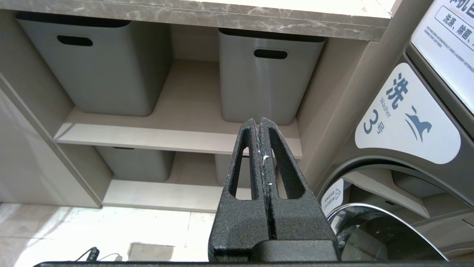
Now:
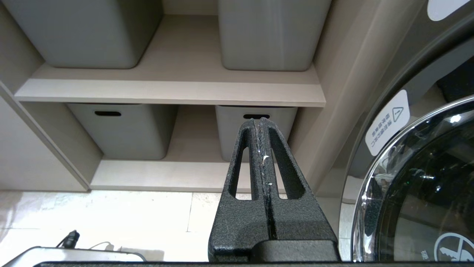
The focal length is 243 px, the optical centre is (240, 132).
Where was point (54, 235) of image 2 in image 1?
[71, 244]
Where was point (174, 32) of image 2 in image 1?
[182, 79]
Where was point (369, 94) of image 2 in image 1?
[332, 159]
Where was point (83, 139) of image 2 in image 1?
[99, 164]
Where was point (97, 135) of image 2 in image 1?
[111, 161]
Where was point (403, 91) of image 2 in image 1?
[342, 179]
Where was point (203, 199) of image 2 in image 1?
[199, 218]
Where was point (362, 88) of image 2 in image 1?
[326, 155]
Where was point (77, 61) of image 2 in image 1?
[103, 110]
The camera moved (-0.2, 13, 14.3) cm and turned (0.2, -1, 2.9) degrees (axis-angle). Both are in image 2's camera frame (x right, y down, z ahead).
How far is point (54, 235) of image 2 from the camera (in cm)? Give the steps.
In image 1: (71, 244)
Lens distortion: small
Corrected for the turn = (71, 244) rotated by (-0.2, 1, -2.9) degrees = (83, 252)
Parallax in x = 83 − 54 = 29 px
Pixels from centre = 83 − 240 = -157 px
Depth = (focal length × move right − pixels from centre × move ahead) / parallax = (243 × (-0.2) − (-157) × 14.3) / 29 = (-48.6 − (-2245.1)) / 29 = 2196.5 / 29 = 75.7 cm
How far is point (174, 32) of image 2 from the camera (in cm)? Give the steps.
In image 1: (182, 79)
Lens distortion: small
Corrected for the turn = (182, 79) rotated by (-0.2, 1, -2.9) degrees = (184, 83)
Parallax in y = 83 − 32 = 51 px
Pixels from centre = 83 − 132 = -49 px
Depth = (focal length × move down − pixels from centre × move ahead) / parallax = (243 × 13 − (-49) × 14.3) / 51 = (3159 − (-700.7)) / 51 = 3859.7 / 51 = 75.7 cm
